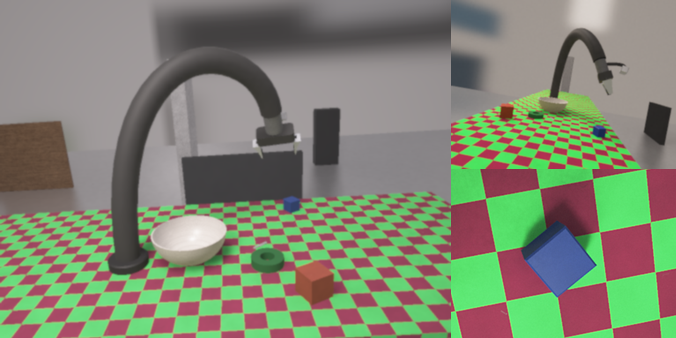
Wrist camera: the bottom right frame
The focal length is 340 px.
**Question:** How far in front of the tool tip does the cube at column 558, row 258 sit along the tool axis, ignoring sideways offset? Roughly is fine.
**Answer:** Looks like 0.11 metres.

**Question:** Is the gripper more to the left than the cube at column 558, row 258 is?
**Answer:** Yes

